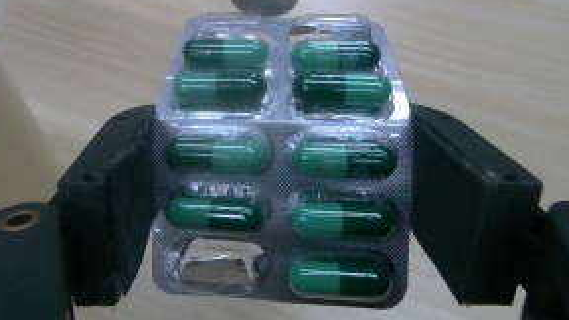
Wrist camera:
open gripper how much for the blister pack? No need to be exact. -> Roughly 53 millimetres
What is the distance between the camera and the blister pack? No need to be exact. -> Roughly 88 millimetres
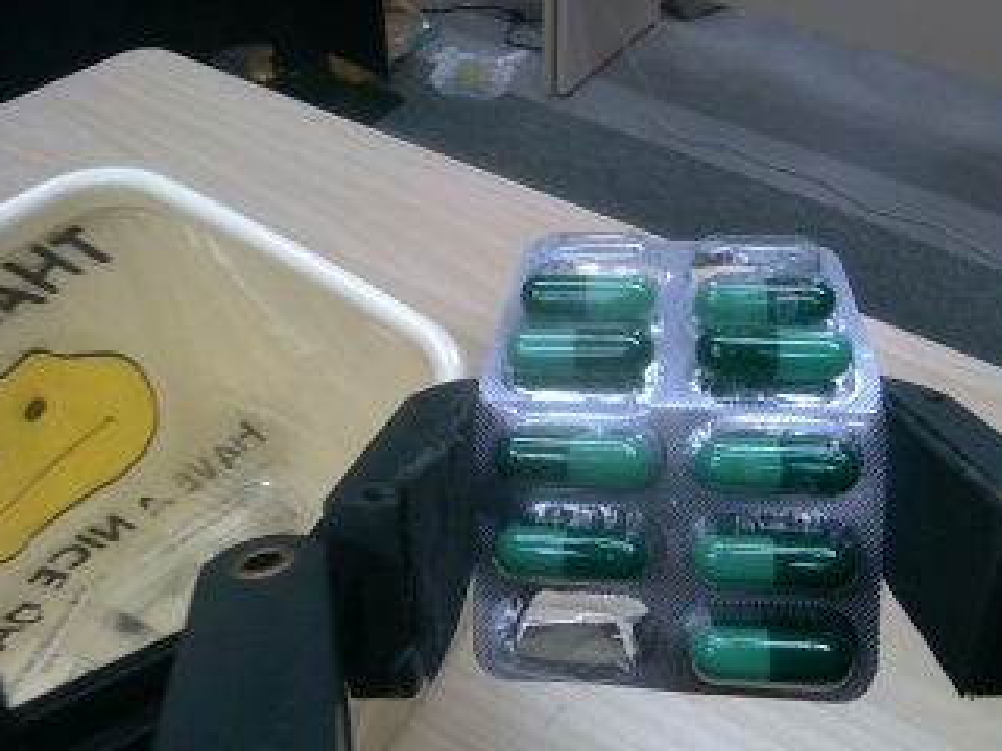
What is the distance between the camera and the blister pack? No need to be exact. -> Roughly 88 millimetres
